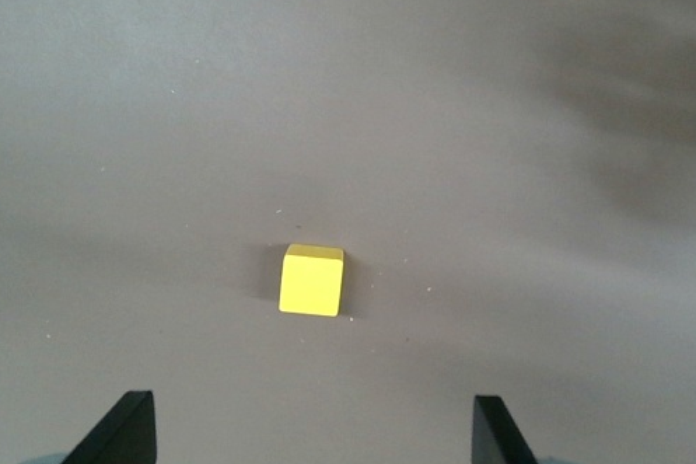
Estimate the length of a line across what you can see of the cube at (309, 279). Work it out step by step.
Actual span ≈ 5.4 cm
Edge pixels: (280, 277), (344, 283)
Span in pixels = √((344 − 280)² + (283 − 277)²) = 64 px
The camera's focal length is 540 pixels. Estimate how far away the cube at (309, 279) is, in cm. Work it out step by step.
Distance = focal length × actual span / span in pixels = 540 × 5.4 / 64 = 45.6 cm
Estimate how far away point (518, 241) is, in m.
0.496
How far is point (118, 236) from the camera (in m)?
0.498
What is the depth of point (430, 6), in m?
0.468
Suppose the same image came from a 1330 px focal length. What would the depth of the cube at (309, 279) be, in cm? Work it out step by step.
Distance = focal length × actual span / span in pixels = 1330 × 5.4 / 64 = 112.2 cm
